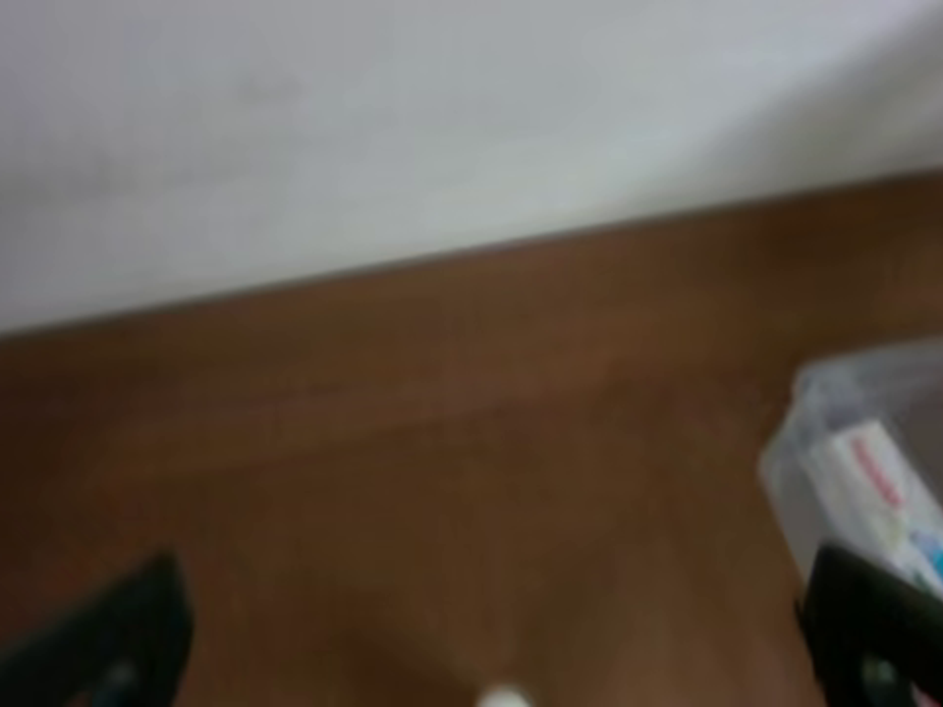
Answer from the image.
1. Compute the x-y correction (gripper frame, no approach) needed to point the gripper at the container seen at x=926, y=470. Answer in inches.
right by 11.2in, down by 7.3in
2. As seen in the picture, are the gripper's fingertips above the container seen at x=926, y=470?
no
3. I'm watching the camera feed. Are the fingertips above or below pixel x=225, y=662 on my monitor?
above
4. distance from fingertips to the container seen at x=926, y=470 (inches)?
17.2in
